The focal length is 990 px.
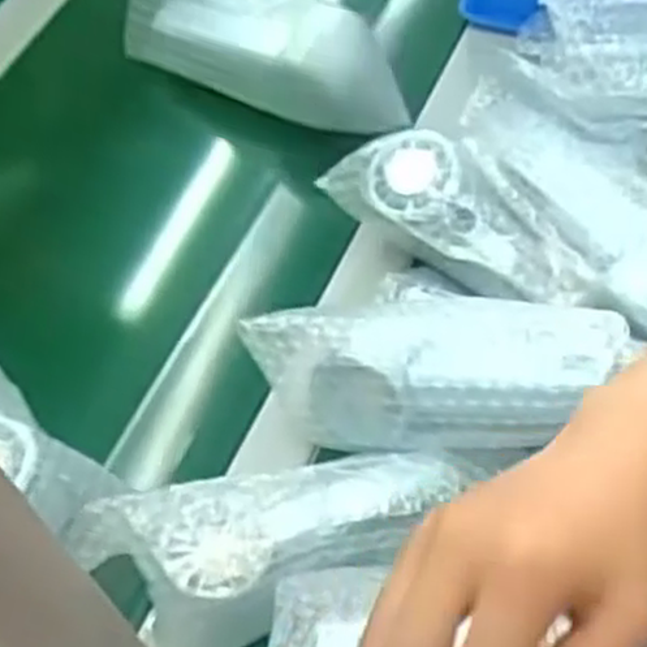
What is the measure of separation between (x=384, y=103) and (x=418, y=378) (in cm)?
25.1

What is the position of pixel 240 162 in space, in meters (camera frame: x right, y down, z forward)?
(-0.063, -0.122, 0.755)

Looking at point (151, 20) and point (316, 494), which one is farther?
point (151, 20)

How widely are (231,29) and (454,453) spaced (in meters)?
0.34

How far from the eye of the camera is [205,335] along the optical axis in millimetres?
578

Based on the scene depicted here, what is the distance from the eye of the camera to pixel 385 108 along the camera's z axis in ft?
2.19

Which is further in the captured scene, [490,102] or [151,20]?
[151,20]

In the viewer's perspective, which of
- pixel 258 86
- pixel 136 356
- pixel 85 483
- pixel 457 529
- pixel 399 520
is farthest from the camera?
pixel 136 356

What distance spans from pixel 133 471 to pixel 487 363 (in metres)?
0.23

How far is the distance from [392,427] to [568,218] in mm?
157

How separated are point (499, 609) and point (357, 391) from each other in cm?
24.0

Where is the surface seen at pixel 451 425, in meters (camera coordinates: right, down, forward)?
(0.062, 0.050, 0.480)

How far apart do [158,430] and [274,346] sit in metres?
0.12

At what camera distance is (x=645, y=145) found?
556 mm

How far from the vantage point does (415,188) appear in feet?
1.87

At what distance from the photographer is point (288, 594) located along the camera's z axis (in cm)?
44.6

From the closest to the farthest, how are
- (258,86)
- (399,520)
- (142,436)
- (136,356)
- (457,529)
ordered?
1. (457,529)
2. (399,520)
3. (142,436)
4. (258,86)
5. (136,356)

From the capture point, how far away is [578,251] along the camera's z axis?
1.743 feet

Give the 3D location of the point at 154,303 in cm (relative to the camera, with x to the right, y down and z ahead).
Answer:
(-15.4, -1.8, 91.0)

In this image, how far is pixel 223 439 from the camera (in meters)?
0.59

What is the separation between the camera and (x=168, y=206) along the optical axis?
835mm

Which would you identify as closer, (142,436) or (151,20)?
(142,436)

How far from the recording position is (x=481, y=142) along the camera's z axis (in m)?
0.55
